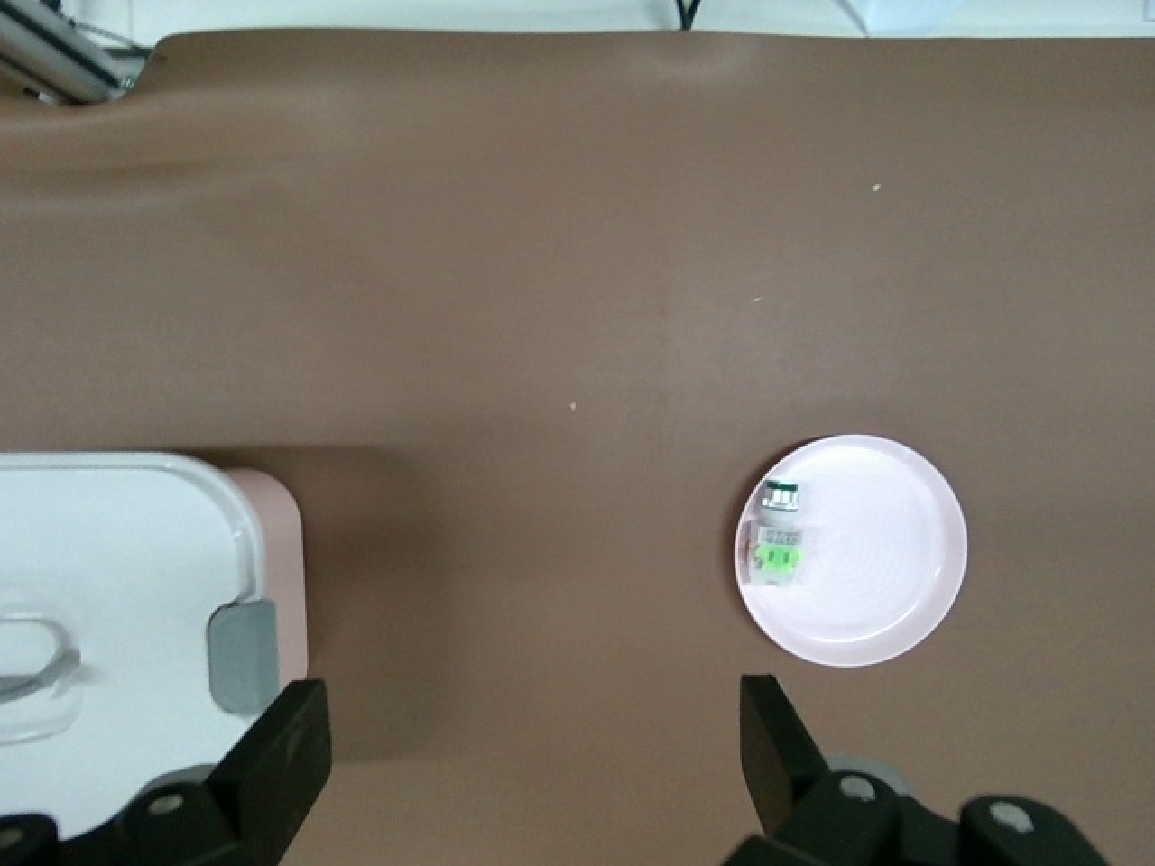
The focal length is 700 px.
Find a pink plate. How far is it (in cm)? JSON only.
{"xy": [887, 578], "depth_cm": 56.5}
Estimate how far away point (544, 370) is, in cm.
55.2
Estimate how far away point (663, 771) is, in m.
0.573
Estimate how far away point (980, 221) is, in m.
0.555
